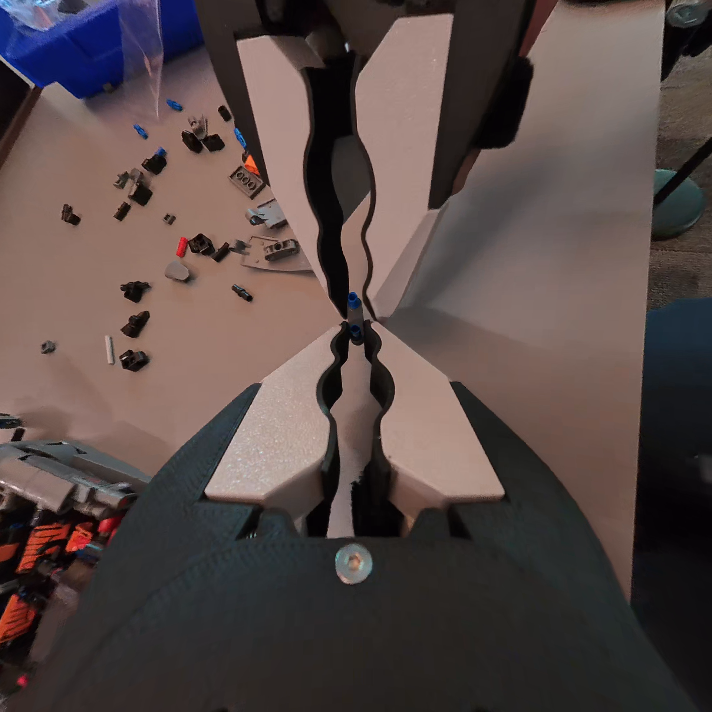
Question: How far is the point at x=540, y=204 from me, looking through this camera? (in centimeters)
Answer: 17

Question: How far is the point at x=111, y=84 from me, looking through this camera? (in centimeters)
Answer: 30

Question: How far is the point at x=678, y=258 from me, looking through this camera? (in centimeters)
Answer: 89

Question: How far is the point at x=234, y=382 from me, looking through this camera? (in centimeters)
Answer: 19

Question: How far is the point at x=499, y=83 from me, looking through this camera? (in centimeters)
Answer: 7

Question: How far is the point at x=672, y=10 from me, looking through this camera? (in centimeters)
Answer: 21

